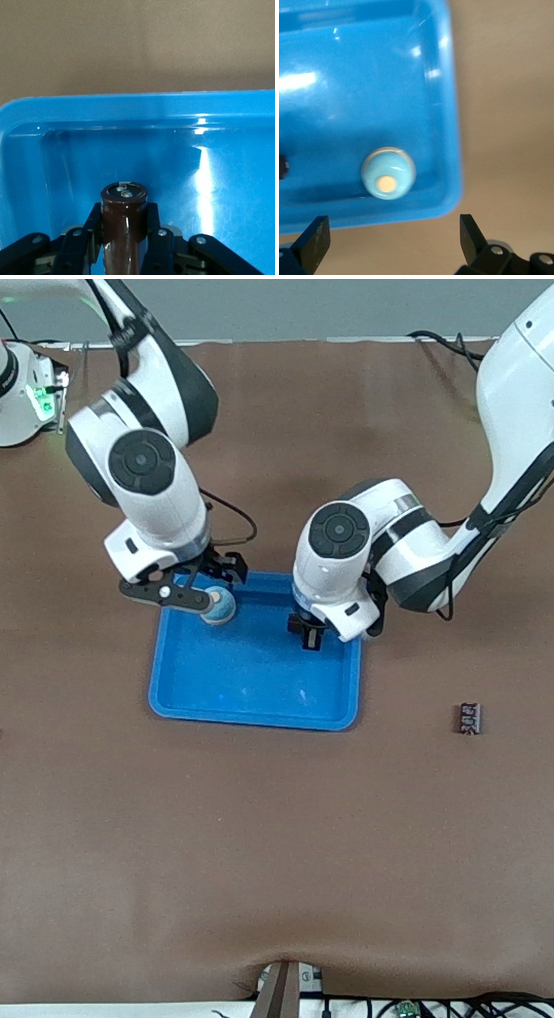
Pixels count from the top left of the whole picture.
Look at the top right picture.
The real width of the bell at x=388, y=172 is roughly 6.6 centimetres.
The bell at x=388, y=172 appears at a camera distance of 25.0 centimetres.
